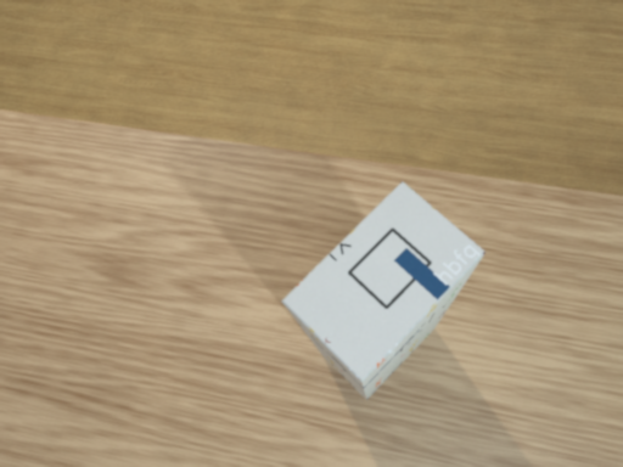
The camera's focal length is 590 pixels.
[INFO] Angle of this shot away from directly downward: 19 degrees
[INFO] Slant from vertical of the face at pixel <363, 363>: 90 degrees
